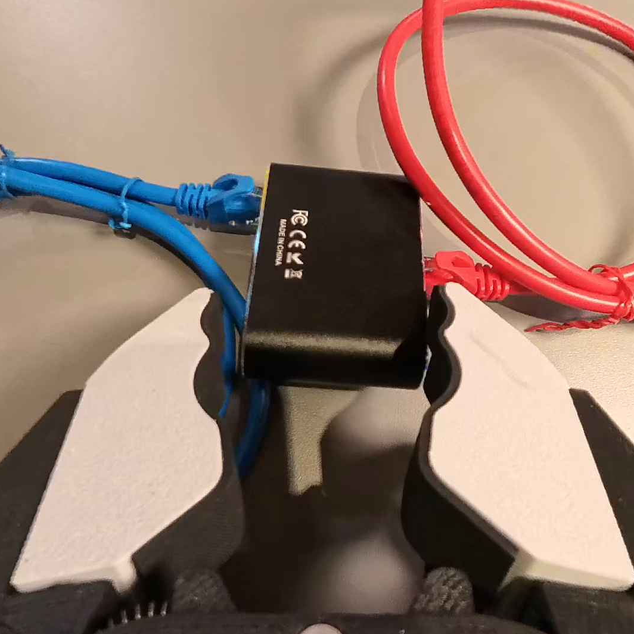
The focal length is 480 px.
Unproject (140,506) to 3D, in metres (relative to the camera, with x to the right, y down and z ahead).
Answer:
(-0.025, 0.027, 0.070)

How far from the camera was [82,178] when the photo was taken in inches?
6.54

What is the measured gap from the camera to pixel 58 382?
0.510ft

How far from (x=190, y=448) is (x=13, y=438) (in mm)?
102

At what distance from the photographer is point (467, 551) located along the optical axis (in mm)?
66

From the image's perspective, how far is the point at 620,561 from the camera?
61 millimetres

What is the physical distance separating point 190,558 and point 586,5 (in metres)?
0.27

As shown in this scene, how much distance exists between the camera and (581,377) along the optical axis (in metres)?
0.16

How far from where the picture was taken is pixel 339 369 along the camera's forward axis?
129mm

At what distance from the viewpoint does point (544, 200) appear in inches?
7.22

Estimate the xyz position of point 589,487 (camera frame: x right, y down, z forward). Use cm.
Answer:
(4.1, 2.6, 7.0)

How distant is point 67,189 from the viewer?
0.16 metres

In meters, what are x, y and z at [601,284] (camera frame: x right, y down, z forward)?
(0.089, -0.010, 0.146)

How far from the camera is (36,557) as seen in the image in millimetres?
64

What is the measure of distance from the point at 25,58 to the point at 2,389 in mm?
134
